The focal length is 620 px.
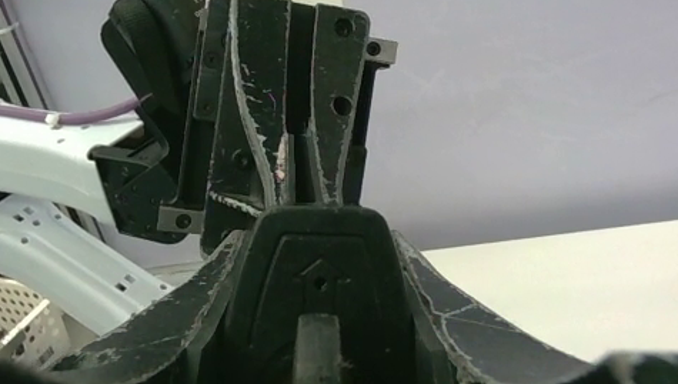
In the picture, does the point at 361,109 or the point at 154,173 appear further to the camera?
the point at 154,173

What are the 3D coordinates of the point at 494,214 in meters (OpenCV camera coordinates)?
(0.192, 0.028, 0.769)

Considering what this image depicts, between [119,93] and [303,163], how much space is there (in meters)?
0.575

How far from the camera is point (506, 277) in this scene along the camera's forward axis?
26.85 inches

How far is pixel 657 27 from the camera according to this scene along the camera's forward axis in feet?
2.106

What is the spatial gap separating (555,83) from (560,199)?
0.150 meters

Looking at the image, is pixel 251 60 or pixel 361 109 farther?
pixel 361 109

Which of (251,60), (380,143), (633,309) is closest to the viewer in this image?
(251,60)

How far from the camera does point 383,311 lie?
9.5 cm

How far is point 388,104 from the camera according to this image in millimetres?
706

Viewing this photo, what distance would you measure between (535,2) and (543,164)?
0.633 feet

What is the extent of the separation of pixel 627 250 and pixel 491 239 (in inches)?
6.38

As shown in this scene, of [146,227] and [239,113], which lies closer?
[239,113]

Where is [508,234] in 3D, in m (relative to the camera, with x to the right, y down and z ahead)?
(0.213, 0.053, 0.782)

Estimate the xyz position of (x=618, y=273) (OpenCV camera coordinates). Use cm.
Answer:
(29.3, 8.5, 65.3)

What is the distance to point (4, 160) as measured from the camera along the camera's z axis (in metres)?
0.411

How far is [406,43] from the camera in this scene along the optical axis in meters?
0.668

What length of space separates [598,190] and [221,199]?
0.629 meters

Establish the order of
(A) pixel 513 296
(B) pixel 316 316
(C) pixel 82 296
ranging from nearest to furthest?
1. (B) pixel 316 316
2. (C) pixel 82 296
3. (A) pixel 513 296

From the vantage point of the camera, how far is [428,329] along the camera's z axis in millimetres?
86

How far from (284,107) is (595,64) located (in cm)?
55.5

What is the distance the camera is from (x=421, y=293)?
10.1 centimetres

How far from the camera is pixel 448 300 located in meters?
0.099
